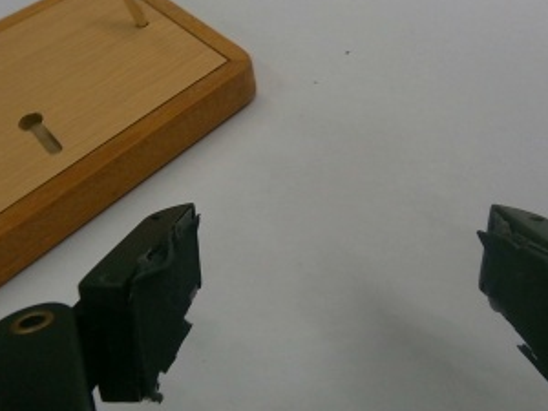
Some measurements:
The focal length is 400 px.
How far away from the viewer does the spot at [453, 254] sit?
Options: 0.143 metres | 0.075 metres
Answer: 0.143 metres
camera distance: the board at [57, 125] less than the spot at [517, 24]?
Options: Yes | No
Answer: Yes
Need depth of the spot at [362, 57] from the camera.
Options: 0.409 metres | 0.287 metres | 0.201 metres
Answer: 0.201 metres
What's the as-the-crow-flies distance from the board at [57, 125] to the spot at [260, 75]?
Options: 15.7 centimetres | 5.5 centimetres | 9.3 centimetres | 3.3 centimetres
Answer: 9.3 centimetres
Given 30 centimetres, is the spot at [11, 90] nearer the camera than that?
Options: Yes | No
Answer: Yes
